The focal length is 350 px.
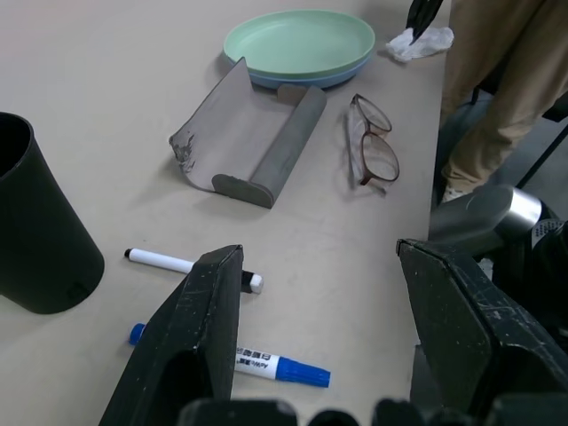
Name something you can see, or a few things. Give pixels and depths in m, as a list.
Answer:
- light blue plate (302,81): 0.345 m

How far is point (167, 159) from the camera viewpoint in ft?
1.01

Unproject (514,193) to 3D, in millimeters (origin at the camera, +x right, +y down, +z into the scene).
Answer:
(250, -24, 378)

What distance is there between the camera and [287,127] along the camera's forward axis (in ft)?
0.98

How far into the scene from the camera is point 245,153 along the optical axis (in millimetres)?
310

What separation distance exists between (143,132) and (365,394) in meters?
0.29

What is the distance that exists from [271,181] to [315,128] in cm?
9.9

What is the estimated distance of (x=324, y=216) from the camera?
0.876 ft

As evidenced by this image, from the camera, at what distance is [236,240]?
254mm

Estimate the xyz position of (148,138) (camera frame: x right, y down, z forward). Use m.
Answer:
(-0.127, -0.072, 0.326)

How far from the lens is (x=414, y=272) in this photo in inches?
3.78

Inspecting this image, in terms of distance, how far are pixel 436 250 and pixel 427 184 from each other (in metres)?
0.22

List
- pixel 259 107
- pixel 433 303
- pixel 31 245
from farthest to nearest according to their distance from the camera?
pixel 259 107
pixel 31 245
pixel 433 303

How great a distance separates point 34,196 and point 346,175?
21.5 centimetres

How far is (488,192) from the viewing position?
409mm

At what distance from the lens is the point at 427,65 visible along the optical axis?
0.40 m

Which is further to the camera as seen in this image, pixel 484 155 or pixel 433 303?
pixel 484 155

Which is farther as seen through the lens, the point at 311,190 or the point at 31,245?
the point at 311,190
